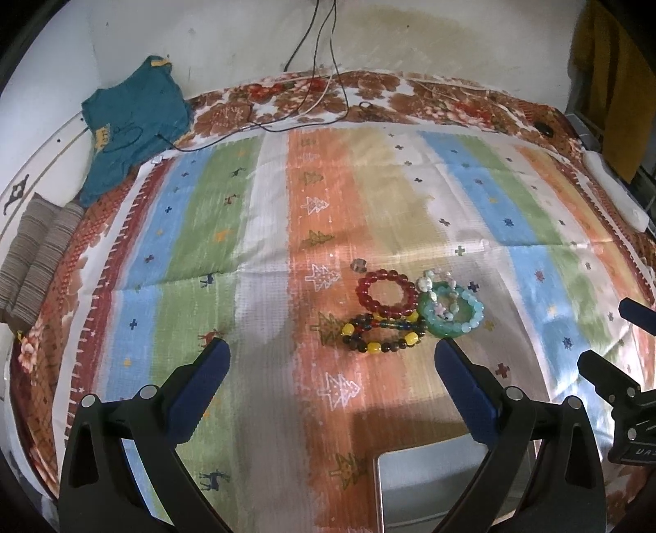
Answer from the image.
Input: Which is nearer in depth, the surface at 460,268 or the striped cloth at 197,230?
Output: surface at 460,268
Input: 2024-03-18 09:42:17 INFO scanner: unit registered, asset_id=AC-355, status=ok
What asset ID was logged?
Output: AC-355
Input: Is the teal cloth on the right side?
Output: No, it is on the left side.
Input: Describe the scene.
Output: Several beaded bracelets lie together on a striped, multicoloured cloth printed with small trees and other figures. A shiny metal container sits near the bottom edge, between dark gripper parts. Patterned fabric, a teal cloth and black cables are visible around the cloth.
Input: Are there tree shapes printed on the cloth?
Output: Yes, the striped cloth has tree shapes on it.
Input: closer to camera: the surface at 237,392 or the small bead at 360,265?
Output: surface at 237,392
